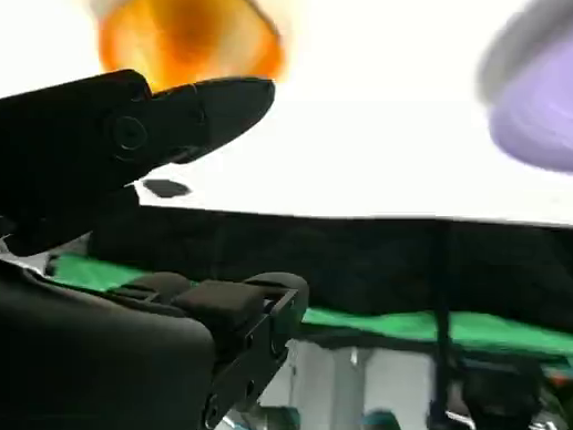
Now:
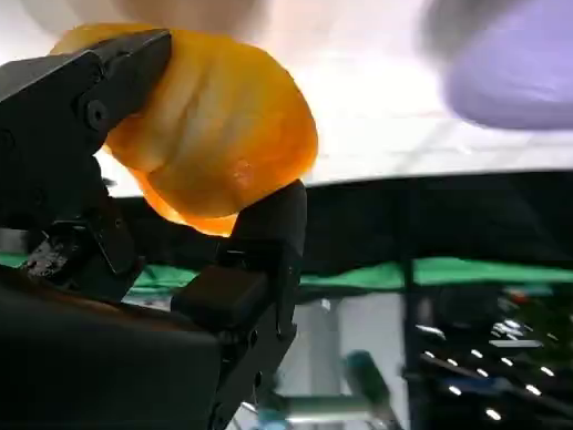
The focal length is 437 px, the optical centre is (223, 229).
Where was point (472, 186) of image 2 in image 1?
[515, 248]
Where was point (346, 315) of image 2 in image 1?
[374, 371]
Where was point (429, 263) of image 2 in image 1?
[466, 318]
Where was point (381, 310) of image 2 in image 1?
[411, 371]
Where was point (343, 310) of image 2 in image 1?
[371, 366]
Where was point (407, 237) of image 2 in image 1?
[446, 288]
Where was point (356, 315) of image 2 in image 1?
[384, 371]
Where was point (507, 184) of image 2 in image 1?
[551, 250]
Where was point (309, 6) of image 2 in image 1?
[395, 44]
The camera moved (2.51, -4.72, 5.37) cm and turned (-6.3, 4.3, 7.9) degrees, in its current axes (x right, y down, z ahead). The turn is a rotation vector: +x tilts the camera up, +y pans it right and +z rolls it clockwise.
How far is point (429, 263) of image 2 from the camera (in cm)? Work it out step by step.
Match in image 1: (466, 318)
Lens distortion: small
Without the rotation = (466, 318) rotated by (6.3, -4.3, -7.9) degrees = (428, 236)
Shift in y = 236 - 263 = -27 px
Pixels from centre = 236 - 229 = 7 px
Depth = (focal length * move down - pixels from centre * move ahead) / shift = (437 * (-4.72) - 7 * 5.37) / (-27) = (-2062.64 - 37.59) / (-27) = -2100.23 / (-27) = 77.8 cm
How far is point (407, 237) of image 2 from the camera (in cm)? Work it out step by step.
Match in image 1: (446, 288)
Lens distortion: small
Without the rotation = (446, 288) rotated by (6.3, -4.3, -7.9) degrees = (408, 211)
Shift in y = 211 - 237 = -26 px
Pixels from centre = 211 - 229 = -18 px
Depth = (focal length * move down - pixels from centre * move ahead) / shift = (437 * (-4.72) - (-18) * 5.37) / (-26) = (-2062.64 - (-96.66)) / (-26) = -1965.98 / (-26) = 75.6 cm
